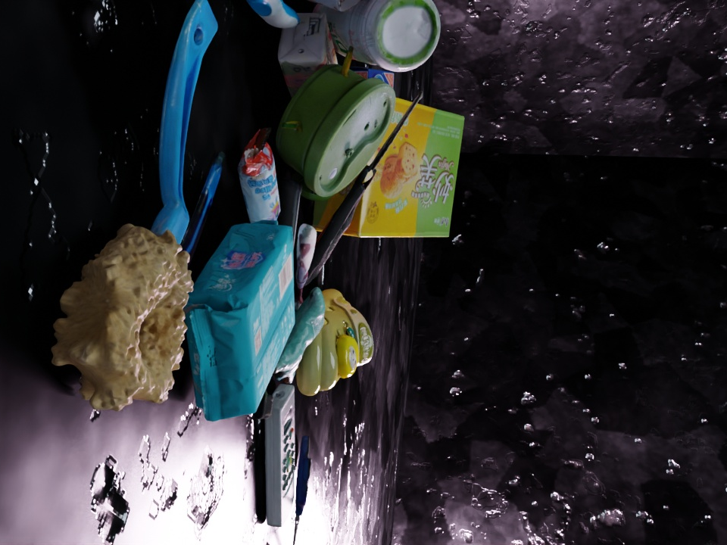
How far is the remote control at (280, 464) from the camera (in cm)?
69.0
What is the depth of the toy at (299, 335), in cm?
68.6
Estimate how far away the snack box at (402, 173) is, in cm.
83.1
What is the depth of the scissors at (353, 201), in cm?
69.2
